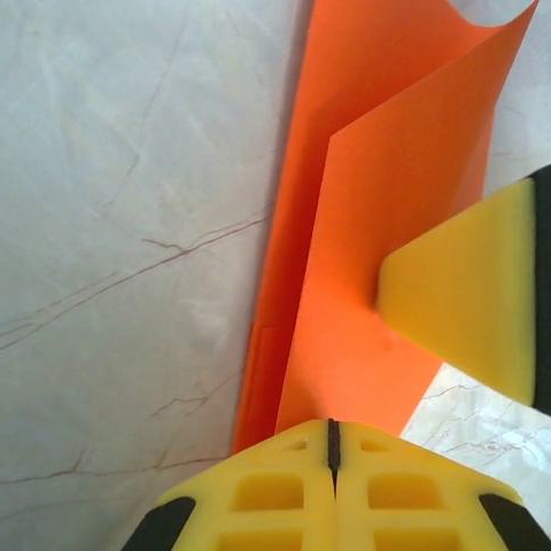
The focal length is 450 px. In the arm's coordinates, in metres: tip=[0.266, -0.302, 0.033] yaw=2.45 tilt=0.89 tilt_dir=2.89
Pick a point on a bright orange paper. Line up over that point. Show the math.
Bright orange paper: at (425, 114)
Going straight down, the gripper lands at: (293, 429)
Gap right in the picture ≈ 0.034 m
Gap up in the picture ≈ 0.072 m
Picture right, in the arm's axes = (cos(yaw), sin(yaw)) = (cos(2.45), sin(2.45)) = (-0.770, 0.638)
Picture up, in the arm's axes = (-sin(yaw), cos(yaw)) = (-0.638, -0.770)
Move = gap right × picture right + gap up × picture up = 0.034 × (-0.770, 0.638) + 0.072 × (-0.638, -0.770) = (-0.072, -0.034) m
Goal = tip + move = (0.266, -0.302) + (-0.072, -0.034) = (0.194, -0.336) m
Length of the move = √((-0.072)² + (-0.034)²) = 0.080 m
Lined up before moving (within 0.02 m)? 0.080 ≥ 0.02, so no
